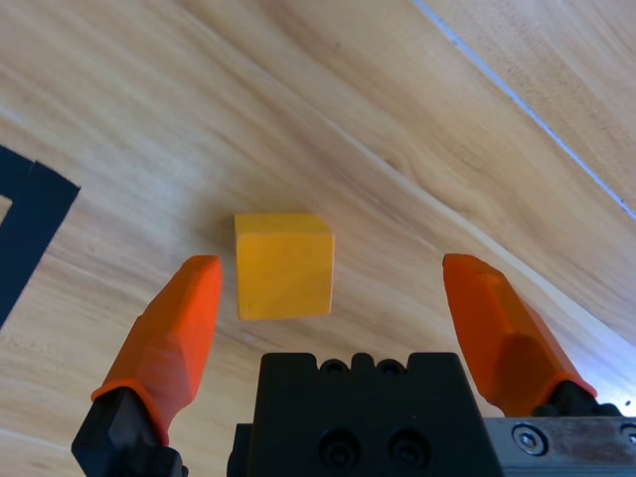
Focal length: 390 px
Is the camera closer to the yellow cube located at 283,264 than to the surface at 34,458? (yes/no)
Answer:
Yes.
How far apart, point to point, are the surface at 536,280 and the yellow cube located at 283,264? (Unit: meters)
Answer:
Approximately 0.174 meters.
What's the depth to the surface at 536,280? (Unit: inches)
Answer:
Approximately 9.6 inches.
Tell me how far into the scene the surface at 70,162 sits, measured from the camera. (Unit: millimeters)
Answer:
Approximately 166 millimeters.
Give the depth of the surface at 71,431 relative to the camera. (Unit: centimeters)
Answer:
Approximately 20.2 centimeters.
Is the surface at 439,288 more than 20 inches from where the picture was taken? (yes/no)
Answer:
No.
